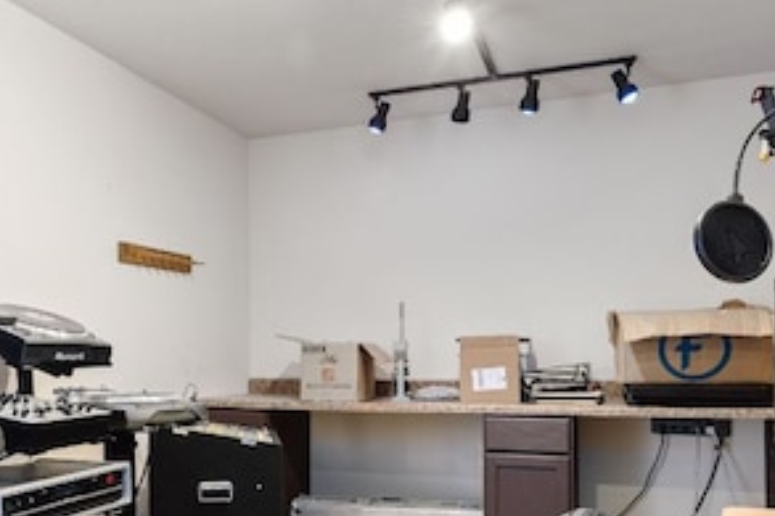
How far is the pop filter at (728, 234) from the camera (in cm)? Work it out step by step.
Edges: (735, 193), (735, 284)
Real size ~ 22.9 cm
Apparent size = 284 - 193 = 91 px
Focal length ~ 780 px
Depth = focal length * real size / apparent size = 780 * 22.9 / 91 = 196.3 cm
